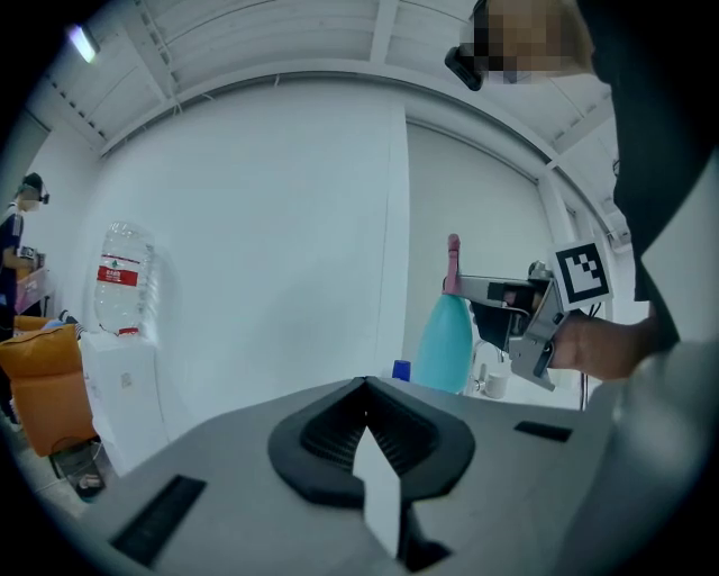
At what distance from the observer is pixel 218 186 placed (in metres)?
0.577

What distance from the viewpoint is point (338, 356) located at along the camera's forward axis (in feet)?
1.769

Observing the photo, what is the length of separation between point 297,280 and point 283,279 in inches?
1.92

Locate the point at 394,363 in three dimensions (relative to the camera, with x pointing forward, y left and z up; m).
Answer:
(0.496, -0.106, -0.235)

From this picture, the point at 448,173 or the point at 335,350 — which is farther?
the point at 448,173

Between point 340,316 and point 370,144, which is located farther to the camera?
point 370,144

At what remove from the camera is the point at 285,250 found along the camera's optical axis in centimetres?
57.2

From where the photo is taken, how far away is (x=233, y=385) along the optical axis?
476 mm

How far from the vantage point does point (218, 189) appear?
1.888ft

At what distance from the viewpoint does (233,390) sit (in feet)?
1.551

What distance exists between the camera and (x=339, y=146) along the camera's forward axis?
2.193 ft

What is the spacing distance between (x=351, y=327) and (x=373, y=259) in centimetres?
25.4

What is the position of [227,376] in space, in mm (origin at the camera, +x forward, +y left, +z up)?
(478, 483, -318)

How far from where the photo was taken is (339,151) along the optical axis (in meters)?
0.664

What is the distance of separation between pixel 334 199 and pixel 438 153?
935 mm

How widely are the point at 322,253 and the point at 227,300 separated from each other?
393mm

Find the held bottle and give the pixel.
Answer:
[444, 343]

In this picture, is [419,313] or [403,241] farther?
[419,313]
